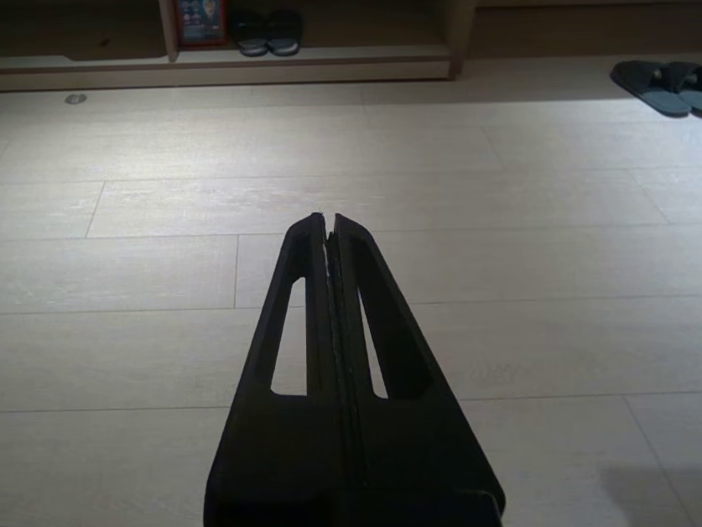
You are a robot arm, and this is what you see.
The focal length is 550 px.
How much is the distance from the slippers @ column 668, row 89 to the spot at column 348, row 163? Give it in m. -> Roughly 0.97 metres.
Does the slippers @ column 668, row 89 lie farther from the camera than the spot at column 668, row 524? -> yes
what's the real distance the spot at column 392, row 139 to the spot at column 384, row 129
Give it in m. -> I'd say 0.05 metres.
